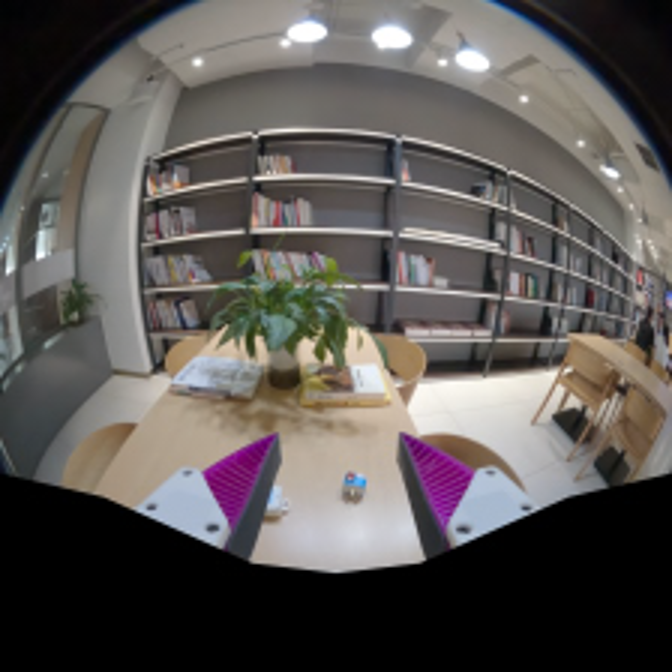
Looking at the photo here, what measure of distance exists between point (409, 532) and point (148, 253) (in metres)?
2.669

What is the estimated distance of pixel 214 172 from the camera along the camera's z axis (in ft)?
5.847

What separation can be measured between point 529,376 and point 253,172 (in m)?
3.243

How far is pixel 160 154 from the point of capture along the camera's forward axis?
1.446 meters

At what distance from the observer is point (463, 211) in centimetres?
200.4

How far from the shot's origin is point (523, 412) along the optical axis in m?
1.690

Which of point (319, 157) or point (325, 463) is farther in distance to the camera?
point (319, 157)

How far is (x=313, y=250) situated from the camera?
2.115 metres

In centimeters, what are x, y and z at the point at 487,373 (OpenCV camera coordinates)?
(149.5, 37.9, 227.9)

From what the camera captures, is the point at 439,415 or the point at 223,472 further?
the point at 439,415

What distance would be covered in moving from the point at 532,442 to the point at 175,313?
309.5cm

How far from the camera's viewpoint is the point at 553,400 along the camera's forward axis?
1.778 meters

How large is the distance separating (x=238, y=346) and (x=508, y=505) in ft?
1.865

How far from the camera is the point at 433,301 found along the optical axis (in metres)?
2.333

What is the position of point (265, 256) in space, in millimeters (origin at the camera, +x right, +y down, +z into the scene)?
(-559, -619, 1952)

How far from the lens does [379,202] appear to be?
6.516 feet

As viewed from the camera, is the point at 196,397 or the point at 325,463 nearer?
the point at 325,463

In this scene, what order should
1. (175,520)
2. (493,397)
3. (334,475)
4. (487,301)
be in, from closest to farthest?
(175,520) < (334,475) < (493,397) < (487,301)

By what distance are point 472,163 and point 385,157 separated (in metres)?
0.822

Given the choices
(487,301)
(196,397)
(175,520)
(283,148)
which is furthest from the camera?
(487,301)

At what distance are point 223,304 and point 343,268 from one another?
112.2 centimetres

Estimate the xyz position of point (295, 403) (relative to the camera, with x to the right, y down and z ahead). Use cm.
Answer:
(-10.5, 17.4, 65.1)

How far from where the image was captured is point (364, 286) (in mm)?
1935
